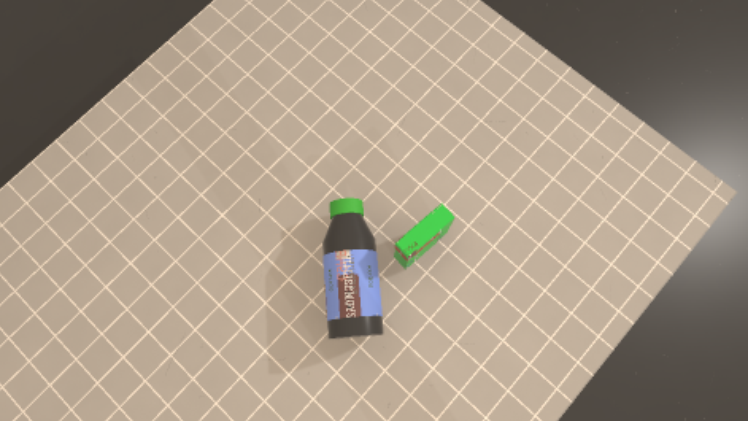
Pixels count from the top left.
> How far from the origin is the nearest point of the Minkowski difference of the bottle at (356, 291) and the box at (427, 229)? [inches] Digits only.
0.6
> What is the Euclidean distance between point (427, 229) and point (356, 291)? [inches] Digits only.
3.0
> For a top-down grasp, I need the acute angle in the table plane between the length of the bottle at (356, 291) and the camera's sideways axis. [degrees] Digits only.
85
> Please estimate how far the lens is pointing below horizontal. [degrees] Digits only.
75
